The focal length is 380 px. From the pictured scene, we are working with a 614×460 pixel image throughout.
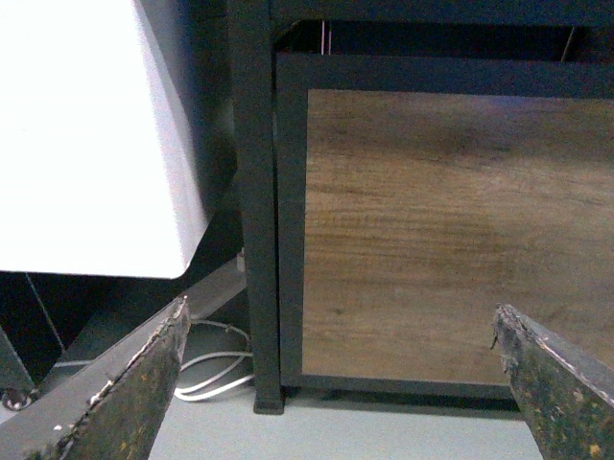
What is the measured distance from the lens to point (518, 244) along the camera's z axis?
1.282 ft

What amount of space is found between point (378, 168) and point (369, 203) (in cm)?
3.8

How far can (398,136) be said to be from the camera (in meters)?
0.334

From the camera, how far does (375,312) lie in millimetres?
463

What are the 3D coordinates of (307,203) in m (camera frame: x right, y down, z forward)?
(0.001, -0.030, 0.378)

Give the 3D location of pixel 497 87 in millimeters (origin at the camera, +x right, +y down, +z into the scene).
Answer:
(155, -119, 308)

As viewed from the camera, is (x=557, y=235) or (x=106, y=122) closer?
(x=106, y=122)

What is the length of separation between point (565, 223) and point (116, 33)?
1.399 ft

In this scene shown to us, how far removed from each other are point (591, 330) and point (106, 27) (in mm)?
578

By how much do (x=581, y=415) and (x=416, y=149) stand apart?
0.963 ft

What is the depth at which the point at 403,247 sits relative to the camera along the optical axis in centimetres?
40.2

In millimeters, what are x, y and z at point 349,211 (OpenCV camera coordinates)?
(43, -23, 380)

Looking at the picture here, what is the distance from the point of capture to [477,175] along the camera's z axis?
0.351 meters

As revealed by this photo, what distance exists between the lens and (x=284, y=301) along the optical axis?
0.461 metres

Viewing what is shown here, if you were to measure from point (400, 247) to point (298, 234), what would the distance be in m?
0.108

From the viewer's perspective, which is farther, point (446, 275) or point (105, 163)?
point (446, 275)

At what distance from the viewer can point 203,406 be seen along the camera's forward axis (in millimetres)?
654

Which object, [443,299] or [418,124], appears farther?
[443,299]

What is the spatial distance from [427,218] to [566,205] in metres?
0.130

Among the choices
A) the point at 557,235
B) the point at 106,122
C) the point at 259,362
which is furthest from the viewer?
the point at 259,362

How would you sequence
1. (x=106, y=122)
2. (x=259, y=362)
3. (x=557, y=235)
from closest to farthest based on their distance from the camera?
(x=106, y=122) < (x=557, y=235) < (x=259, y=362)

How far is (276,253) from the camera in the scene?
42.7 cm

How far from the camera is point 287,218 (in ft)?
1.277
